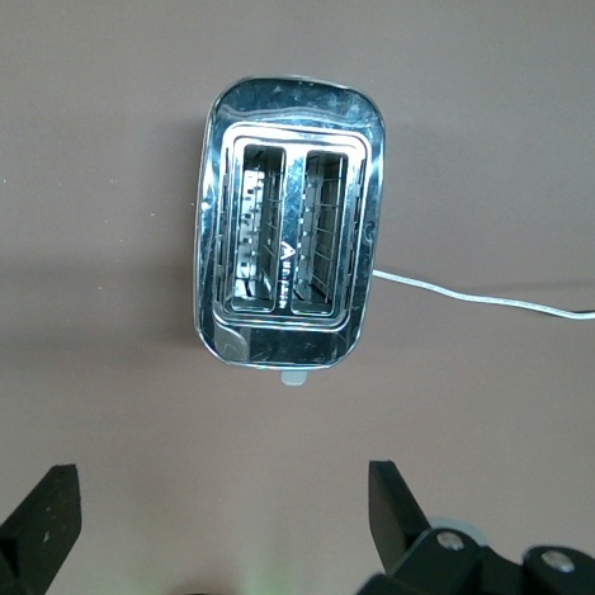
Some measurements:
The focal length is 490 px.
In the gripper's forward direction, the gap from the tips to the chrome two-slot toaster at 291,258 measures 265 millimeters.
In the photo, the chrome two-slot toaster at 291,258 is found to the right of the gripper.
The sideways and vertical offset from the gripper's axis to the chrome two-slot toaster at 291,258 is 43 millimeters to the right and 59 millimeters up.
